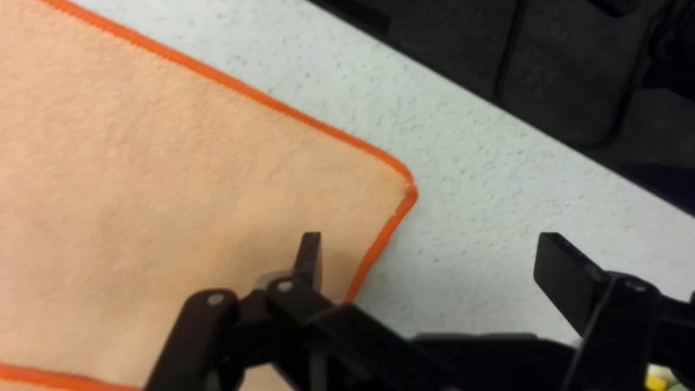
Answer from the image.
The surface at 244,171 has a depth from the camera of 19 cm.
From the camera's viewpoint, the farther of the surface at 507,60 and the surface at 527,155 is the surface at 507,60.
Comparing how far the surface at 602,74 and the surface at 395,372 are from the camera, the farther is the surface at 602,74.
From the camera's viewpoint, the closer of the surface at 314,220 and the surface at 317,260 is the surface at 317,260.
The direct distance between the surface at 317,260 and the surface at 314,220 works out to 7 cm.
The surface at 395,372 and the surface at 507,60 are 132 cm apart.
